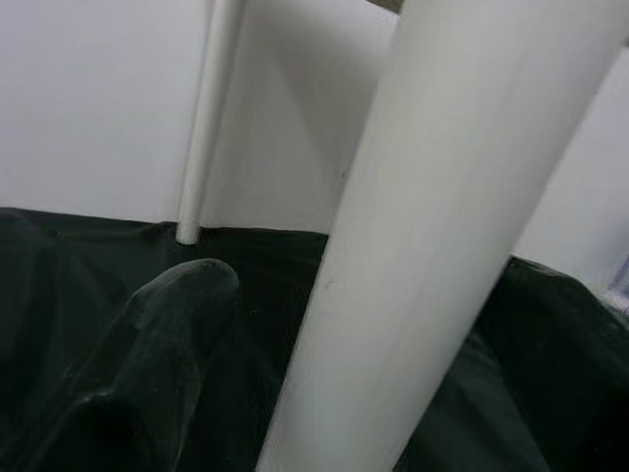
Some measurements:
depth to the surface at (173, 347):
0.066 meters.
closer one (the surface at (183, 215), the surface at (322, 348)):
The surface at (322, 348).
3D dist the surface at (322, 348) to the surface at (206, 297):
0.025 meters.
